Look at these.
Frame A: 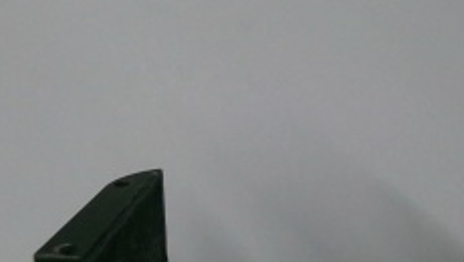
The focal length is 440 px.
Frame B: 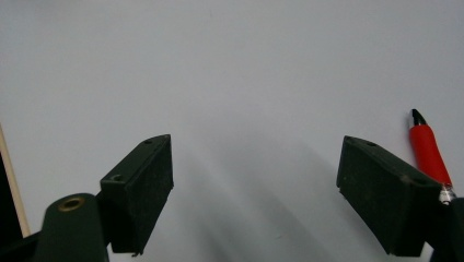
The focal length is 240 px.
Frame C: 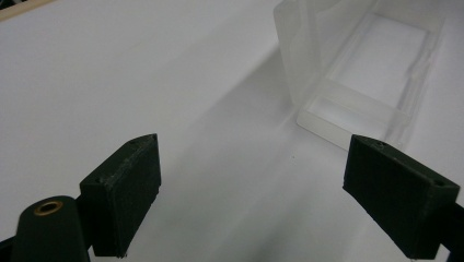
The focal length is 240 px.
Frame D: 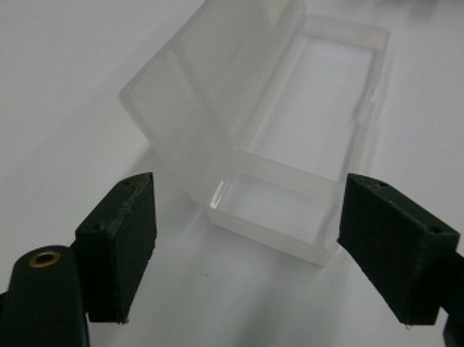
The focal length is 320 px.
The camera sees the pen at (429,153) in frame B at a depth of 13.3 cm.
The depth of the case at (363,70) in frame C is 23.3 cm.
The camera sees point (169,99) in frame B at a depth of 17.7 cm.
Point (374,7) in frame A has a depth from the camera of 22.2 cm.
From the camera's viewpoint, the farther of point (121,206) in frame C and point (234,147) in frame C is point (234,147) in frame C.
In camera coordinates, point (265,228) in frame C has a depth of 15.0 cm.
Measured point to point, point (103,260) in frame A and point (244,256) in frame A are 8.3 cm apart.
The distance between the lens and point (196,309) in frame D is 15.9 cm.
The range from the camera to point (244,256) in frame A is 14.5 cm.
